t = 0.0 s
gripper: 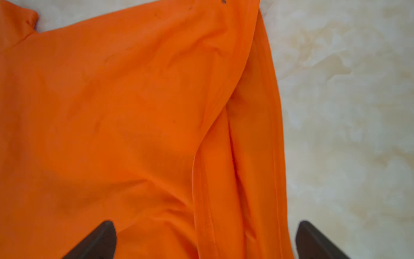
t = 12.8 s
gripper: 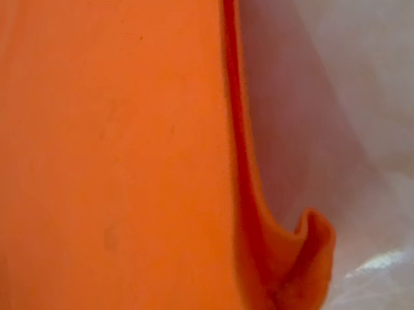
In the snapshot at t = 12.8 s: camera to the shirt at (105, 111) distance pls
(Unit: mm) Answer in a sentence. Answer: The range from the camera to the shirt at (105, 111) is 240 mm.
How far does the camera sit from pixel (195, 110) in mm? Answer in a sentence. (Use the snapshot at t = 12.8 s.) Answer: The distance between the camera and pixel (195, 110) comes out to 175 mm.
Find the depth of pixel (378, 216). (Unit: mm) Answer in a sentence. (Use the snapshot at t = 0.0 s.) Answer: From where the picture was taken, pixel (378, 216) is about 209 mm away.
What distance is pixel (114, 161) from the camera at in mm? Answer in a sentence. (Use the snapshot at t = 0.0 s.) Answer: The distance from the camera to pixel (114, 161) is 258 mm.
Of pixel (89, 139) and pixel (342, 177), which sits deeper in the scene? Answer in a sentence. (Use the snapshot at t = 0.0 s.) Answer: Between pixel (89, 139) and pixel (342, 177), the object deeper in the scene is pixel (89, 139).
